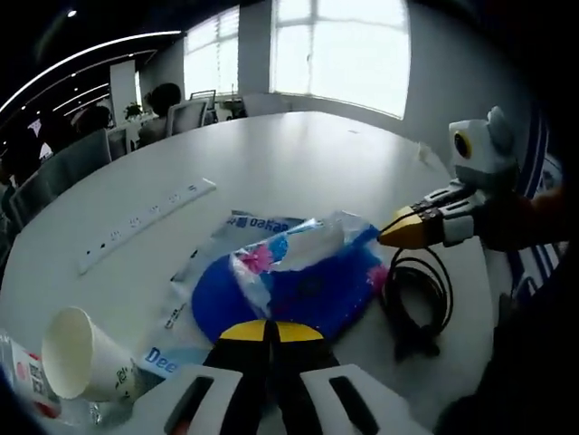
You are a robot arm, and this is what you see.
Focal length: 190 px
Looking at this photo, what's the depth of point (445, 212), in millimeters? 126 millimeters
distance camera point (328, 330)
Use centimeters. 12.9 centimeters
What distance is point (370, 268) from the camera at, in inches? 6.8 inches
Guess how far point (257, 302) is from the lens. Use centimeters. 12.2 centimeters
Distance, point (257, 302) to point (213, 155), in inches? 17.2 inches
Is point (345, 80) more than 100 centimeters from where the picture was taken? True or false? True
